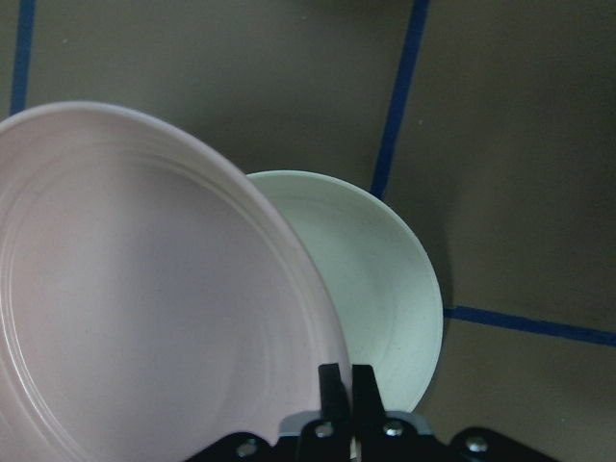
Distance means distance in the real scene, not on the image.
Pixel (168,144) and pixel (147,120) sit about 10 millimetres from each other.
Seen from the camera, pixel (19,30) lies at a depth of 267 millimetres.
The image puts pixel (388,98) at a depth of 268 millimetres.
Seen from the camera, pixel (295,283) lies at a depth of 159 millimetres.
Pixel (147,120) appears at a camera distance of 150 millimetres.
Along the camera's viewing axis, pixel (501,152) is 270 millimetres out.
